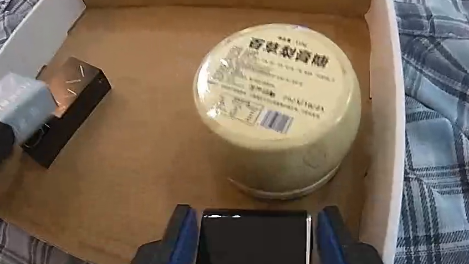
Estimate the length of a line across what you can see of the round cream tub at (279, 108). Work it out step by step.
Actual size ≈ 5.9 cm
Edges: (219, 138), (354, 71)
Apparent size = sqrt((354 - 219)^2 + (138 - 71)^2) = 151 px
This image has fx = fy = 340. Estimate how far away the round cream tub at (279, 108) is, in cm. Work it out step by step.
Depth = focal length * actual size / apparent size = 340 * 5.9 / 151 = 13.3 cm
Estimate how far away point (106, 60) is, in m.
0.220
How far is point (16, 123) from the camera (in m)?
0.143
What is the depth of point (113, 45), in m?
0.227
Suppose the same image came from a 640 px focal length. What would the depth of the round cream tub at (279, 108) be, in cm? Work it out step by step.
Depth = focal length * actual size / apparent size = 640 * 5.9 / 151 = 25.0 cm
